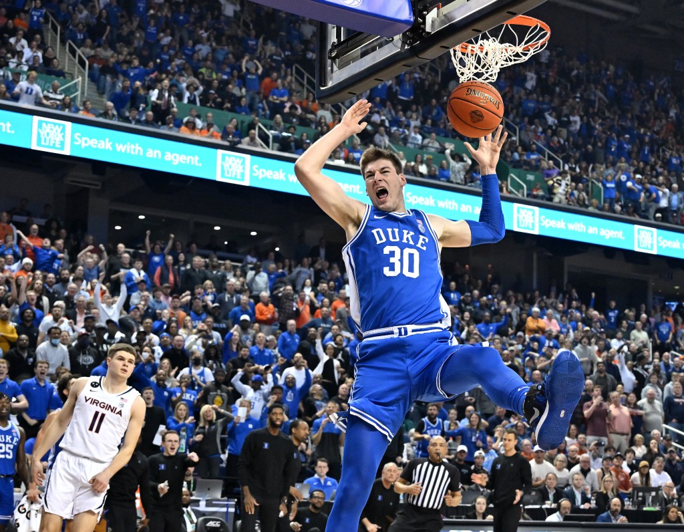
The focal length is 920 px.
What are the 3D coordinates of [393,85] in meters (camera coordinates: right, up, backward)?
(1.58, 5.58, -28.48)

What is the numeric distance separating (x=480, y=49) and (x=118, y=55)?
15309 millimetres

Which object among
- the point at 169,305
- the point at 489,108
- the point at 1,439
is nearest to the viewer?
the point at 489,108

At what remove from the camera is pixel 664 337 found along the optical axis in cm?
2625

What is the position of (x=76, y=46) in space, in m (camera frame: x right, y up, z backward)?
(-6.52, 5.38, -22.56)

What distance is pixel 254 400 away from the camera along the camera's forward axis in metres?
14.6

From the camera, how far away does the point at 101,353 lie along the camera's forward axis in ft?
45.9

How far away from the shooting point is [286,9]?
630cm

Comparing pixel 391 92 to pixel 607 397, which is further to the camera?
pixel 391 92

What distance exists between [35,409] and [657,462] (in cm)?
1107

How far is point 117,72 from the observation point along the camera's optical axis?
2225 cm

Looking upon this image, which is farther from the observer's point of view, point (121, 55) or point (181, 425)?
point (121, 55)

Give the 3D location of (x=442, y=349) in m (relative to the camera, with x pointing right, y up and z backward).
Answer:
(0.59, -0.48, -5.35)

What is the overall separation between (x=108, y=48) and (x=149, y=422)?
43.5 feet

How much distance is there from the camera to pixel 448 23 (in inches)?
265

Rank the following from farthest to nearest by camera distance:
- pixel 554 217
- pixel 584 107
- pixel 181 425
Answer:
pixel 584 107
pixel 554 217
pixel 181 425

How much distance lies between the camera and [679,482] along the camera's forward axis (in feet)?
58.1

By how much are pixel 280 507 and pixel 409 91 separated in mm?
19613

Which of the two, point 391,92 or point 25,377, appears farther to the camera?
point 391,92

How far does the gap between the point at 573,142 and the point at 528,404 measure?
27.6m

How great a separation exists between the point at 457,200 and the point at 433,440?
47.9ft

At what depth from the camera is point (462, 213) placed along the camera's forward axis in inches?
992

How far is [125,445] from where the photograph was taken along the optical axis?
7824 millimetres
